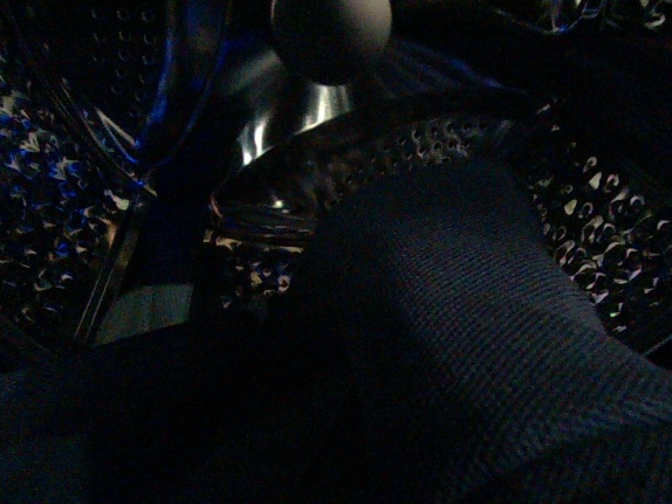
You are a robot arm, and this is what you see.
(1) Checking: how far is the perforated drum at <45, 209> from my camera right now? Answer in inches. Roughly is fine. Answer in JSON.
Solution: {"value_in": 13}
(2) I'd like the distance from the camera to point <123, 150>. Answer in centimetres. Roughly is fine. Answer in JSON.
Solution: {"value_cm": 45}
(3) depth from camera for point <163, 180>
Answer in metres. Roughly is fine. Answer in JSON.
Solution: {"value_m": 0.47}
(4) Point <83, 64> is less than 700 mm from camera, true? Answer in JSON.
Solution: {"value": true}
